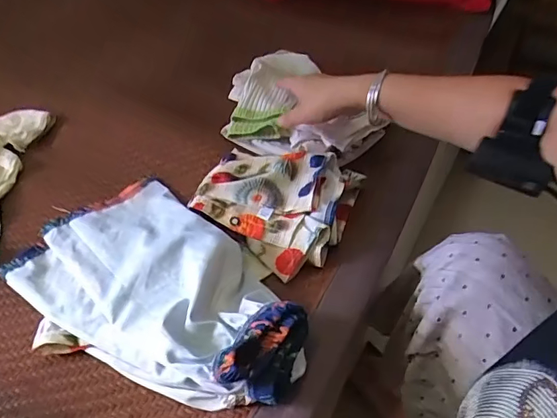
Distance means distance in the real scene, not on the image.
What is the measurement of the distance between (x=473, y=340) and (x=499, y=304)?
4.3cm

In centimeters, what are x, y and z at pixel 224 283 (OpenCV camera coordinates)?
(-5.5, 7.7, 47.4)

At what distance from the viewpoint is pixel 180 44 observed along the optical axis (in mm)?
1049

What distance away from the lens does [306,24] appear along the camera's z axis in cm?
91.4

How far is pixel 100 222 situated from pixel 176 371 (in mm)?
263

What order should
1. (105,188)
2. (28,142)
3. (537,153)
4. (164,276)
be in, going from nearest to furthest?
(537,153)
(164,276)
(105,188)
(28,142)

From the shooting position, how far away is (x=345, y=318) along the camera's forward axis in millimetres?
473

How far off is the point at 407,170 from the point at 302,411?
387 mm

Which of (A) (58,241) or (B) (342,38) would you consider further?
(B) (342,38)

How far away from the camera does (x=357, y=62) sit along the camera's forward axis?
1.029 metres

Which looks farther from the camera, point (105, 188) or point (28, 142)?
point (28, 142)

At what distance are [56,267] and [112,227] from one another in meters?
0.076

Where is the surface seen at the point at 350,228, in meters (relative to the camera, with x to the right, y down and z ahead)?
(0.090, 0.024, 0.577)

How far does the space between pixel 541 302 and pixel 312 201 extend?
25.7 centimetres

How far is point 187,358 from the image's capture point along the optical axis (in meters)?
0.381

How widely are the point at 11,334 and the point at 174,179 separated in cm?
27.5

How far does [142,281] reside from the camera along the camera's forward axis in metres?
0.478

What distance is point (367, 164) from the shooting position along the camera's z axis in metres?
0.681

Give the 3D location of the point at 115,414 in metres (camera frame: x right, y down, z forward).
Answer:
(-0.150, 0.189, 0.426)

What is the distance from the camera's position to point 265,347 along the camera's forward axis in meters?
0.387

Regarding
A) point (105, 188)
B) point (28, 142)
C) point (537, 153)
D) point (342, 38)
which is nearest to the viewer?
point (537, 153)

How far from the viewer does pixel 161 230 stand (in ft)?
1.765

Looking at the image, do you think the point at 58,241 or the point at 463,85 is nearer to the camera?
the point at 463,85
